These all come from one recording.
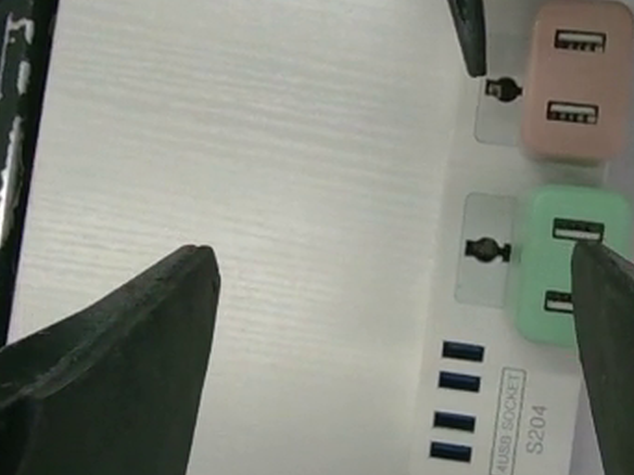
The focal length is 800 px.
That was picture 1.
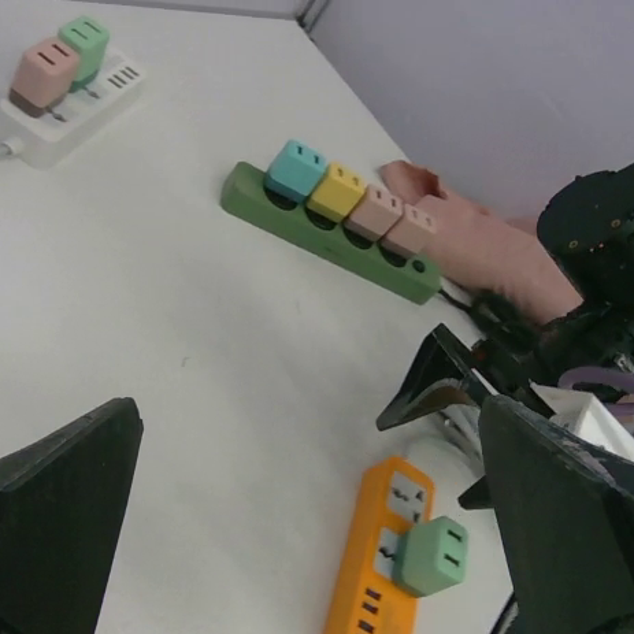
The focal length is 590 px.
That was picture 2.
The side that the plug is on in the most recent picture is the left.
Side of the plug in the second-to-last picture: right.
